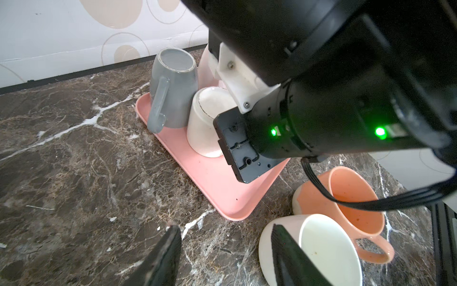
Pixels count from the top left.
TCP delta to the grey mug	Left: 0.076 meters; up: 0.042 meters; forward: 0.179 meters.
